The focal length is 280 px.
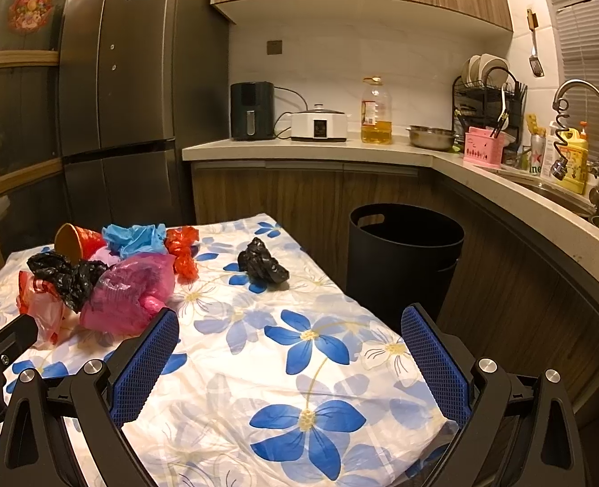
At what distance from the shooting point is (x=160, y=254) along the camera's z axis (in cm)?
31.3

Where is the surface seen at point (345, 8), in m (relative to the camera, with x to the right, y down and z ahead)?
(0.247, -1.184, 0.995)

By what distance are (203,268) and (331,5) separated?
4.455ft

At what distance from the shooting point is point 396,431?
8.05 inches

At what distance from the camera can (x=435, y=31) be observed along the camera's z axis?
3.555 feet

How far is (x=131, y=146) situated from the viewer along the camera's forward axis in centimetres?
88.4

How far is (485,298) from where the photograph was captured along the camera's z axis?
0.55 m

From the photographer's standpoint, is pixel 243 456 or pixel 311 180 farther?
pixel 311 180

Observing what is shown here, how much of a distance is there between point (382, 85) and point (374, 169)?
53.0cm

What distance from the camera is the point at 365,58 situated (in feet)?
4.05

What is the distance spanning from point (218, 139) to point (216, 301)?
119.7 centimetres

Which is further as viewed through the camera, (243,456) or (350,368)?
(350,368)

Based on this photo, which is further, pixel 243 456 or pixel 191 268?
pixel 191 268

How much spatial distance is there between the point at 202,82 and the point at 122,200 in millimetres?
649

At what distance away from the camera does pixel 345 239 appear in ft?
3.59

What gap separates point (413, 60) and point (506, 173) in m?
0.90

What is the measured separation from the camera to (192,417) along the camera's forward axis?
20.9cm

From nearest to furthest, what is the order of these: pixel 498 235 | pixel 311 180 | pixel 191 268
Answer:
pixel 191 268 → pixel 498 235 → pixel 311 180

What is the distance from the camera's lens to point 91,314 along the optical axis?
24.7cm

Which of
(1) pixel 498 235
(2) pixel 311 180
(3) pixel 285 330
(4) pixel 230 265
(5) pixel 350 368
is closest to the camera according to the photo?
(5) pixel 350 368

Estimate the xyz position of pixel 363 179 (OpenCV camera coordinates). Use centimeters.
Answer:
(23.9, -23.8, 98.8)

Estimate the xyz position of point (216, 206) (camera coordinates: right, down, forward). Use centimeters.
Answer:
(-34.7, -15.2, 110.0)

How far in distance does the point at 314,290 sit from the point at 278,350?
0.14 metres
